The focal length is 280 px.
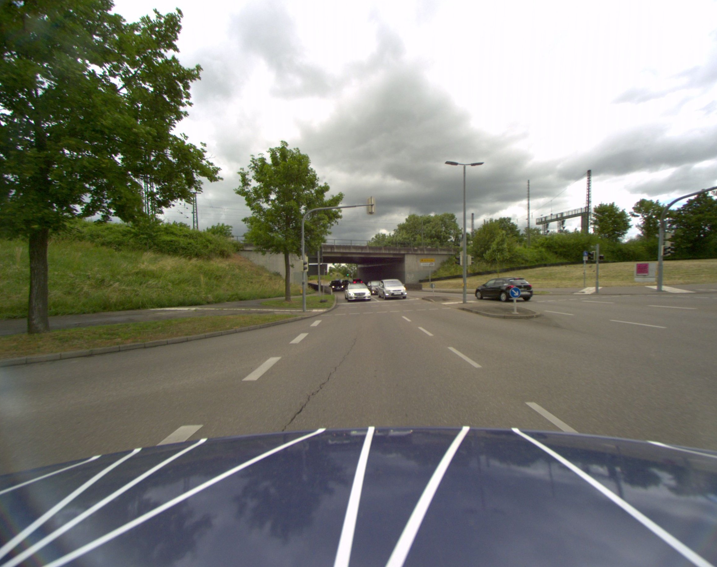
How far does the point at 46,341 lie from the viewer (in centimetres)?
801

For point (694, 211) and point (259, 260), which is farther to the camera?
point (694, 211)

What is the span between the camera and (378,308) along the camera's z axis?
18374 millimetres

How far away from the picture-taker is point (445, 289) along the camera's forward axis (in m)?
32.4

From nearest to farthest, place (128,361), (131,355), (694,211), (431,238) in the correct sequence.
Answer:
(128,361)
(131,355)
(694,211)
(431,238)

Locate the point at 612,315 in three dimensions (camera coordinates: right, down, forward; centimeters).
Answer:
(1003, 125, 1048)

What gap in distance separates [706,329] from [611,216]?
53.3 metres

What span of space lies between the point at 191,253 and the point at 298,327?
22.5 metres

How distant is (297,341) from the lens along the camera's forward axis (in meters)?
8.53

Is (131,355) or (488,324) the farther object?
(488,324)

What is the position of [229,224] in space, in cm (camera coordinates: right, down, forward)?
(-2629, -1203, 5936)

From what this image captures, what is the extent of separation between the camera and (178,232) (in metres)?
29.6

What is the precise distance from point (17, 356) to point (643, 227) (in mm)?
71688

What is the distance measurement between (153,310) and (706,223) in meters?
72.2

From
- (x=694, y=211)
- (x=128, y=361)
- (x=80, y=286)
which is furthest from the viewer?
(x=694, y=211)

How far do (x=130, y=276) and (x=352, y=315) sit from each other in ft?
48.1

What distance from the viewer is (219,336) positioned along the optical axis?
9.41 meters

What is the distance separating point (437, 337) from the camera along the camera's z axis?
8347 mm

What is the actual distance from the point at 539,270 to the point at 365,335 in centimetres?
3897

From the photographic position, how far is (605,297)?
16.6 m

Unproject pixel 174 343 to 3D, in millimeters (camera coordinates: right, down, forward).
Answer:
(-5389, 1778, 8528)

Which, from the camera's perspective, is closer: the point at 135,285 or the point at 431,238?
the point at 135,285

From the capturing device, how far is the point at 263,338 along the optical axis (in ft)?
30.4
